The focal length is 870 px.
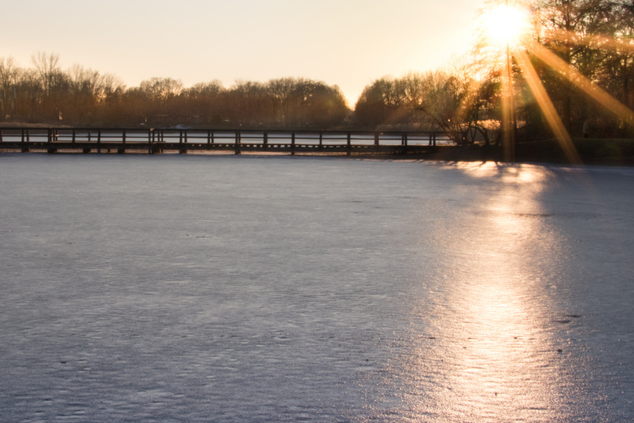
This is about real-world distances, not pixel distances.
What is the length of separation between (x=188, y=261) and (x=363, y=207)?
767 centimetres

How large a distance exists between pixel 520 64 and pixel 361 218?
112 ft

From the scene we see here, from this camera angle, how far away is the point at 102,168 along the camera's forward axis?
30873 mm

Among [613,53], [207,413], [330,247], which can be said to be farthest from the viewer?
[613,53]

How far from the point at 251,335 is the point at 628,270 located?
547cm

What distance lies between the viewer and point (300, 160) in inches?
1572

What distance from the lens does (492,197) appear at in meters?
20.9

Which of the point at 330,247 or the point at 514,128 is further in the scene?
the point at 514,128

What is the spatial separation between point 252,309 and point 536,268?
13.6 feet

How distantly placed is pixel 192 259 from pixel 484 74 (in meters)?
39.2

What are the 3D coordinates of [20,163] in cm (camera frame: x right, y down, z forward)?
(-1194, -189, 3380)

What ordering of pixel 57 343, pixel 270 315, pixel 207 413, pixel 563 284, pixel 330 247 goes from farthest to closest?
pixel 330 247, pixel 563 284, pixel 270 315, pixel 57 343, pixel 207 413

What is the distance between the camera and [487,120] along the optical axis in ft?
159

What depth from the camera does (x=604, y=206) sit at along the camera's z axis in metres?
18.7

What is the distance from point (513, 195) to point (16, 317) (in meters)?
16.0

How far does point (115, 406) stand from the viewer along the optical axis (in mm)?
5058

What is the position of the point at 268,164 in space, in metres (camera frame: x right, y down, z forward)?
(-2.02, -1.95, 35.70)

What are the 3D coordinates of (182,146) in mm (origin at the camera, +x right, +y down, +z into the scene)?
(-7248, -3492, 46013)

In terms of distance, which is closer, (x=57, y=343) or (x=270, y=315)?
(x=57, y=343)

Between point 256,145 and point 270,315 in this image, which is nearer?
point 270,315

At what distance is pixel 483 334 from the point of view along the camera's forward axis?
7.22 metres

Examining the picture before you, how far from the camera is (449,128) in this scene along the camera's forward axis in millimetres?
46766

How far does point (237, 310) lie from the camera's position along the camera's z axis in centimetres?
772
